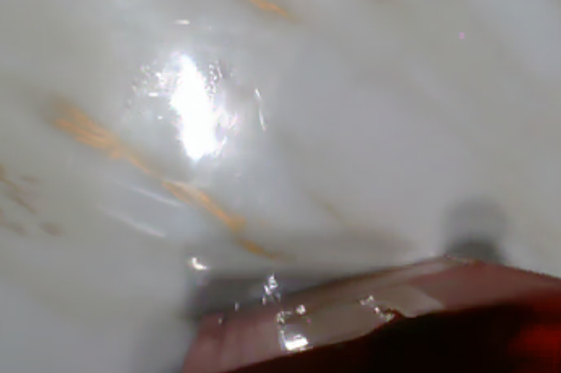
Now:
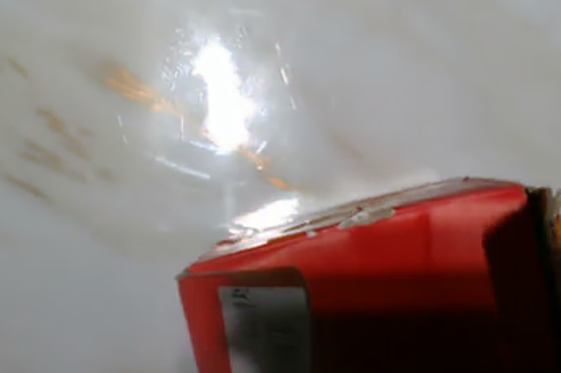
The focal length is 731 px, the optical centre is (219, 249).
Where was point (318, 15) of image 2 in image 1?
[304, 59]
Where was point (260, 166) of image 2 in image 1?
[228, 225]
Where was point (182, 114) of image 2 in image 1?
[144, 165]
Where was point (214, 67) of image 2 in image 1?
[189, 112]
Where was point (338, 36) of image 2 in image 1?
[326, 85]
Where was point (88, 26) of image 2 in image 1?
[37, 57]
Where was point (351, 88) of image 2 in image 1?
[337, 144]
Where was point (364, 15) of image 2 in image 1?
[356, 62]
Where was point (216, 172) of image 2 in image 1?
[177, 231]
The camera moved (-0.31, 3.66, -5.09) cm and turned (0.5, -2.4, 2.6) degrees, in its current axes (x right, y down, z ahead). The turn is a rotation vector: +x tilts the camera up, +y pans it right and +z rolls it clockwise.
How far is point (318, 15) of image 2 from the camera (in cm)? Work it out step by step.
Match in image 1: (304, 59)
Lens distortion: small
Corrected for the turn = (304, 59) rotated by (-0.5, 2.4, -2.6) degrees = (326, 60)
Disparity in y = 60 - 15 = 45 px
Pixels from centre = 60 - 249 = -189 px
Depth = (focal length × move down - pixels from centre × move ahead) / disparity = (731 × 3.66 - (-189) × (-5.09)) / 45 = (2675.46 - 962.01) / 45 = 1713.45 / 45 = 38.1 cm
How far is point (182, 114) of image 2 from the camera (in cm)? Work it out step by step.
Match in image 1: (144, 165)
Lens distortion: small
Corrected for the turn = (144, 165) rotated by (-0.5, 2.4, -2.6) degrees = (171, 175)
Disparity in y = 175 - 114 = 61 px
Pixels from centre = 175 - 249 = -74 px
Depth = (focal length × move down - pixels from centre × move ahead) / disparity = (731 × 3.66 - (-74) × (-5.09)) / 61 = (2675.46 - 376.66) / 61 = 2298.8 / 61 = 37.7 cm
